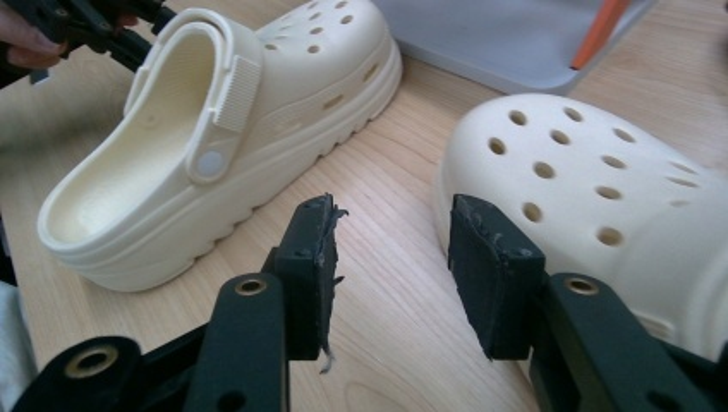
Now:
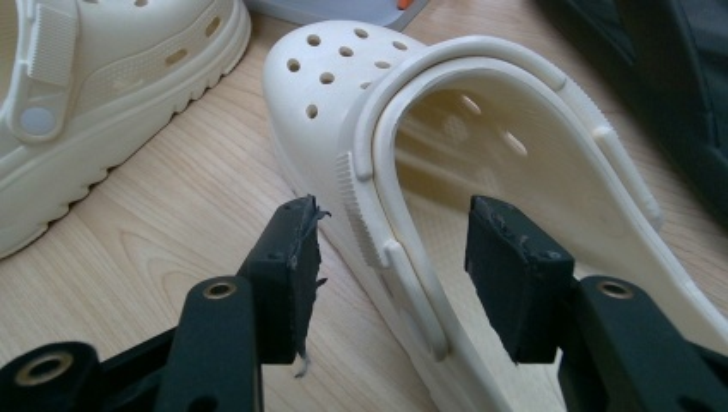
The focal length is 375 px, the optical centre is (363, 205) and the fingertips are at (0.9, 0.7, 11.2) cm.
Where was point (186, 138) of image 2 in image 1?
[330, 184]
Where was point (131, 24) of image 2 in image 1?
[303, 71]
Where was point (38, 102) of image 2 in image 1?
[215, 146]
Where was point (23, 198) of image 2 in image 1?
[182, 234]
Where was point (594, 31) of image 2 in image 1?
out of view
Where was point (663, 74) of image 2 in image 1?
out of view
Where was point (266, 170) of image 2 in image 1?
[420, 237]
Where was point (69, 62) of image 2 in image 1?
[248, 110]
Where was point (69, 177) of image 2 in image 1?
[221, 215]
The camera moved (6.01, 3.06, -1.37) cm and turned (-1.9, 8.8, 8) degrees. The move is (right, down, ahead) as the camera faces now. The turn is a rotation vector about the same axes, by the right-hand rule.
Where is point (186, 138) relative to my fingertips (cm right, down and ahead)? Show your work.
In image 1: (330, 184)
Lens distortion: small
With the camera's turn undone = (330, 184) rotated by (1.9, -8.8, -8) degrees = (267, 180)
Disparity in x = 267 - 186 = 81 px
Pixels from centre = 267 - 363 = -96 px
Depth = (focal length * move right - pixels from centre * move ahead) / disparity = (375 * 6.01 - (-96) * (-1.37)) / 81 = (2253.75 - 131.52) / 81 = 2122.23 / 81 = 26.2 cm
Right of the camera ~ -12.5 cm
Down from the camera ~ -4.8 cm
From the fingertips = (right, down, depth) - fingertips = (-12.5, -4.8, 26.2) - (0.9, 0.7, 11.2) = (-13.4, -5.5, 15.0) cm
Would the fingertips close on that exact spot? no
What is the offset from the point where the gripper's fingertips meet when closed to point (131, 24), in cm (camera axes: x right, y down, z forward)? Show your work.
In image 1: (303, 71)
Lens distortion: small
With the camera's turn undone = (303, 71) rotated by (1.9, -8.8, -8) degrees = (221, 65)
Disparity in x = 221 - 131 = 90 px
Pixels from centre = 221 - 363 = -142 px
Depth = (focal length * move right - pixels from centre * move ahead) / disparity = (375 * 6.01 - (-142) * (-1.37)) / 90 = (2253.75 - 194.54) / 90 = 2059.21 / 90 = 22.9 cm
Right of the camera ~ -14.3 cm
Down from the camera ~ -11.2 cm
From the fingertips = (right, down, depth) - fingertips = (-14.3, -11.2, 22.9) - (0.9, 0.7, 11.2) = (-15.2, -11.9, 11.7) cm
Would the fingertips close on that exact spot? no
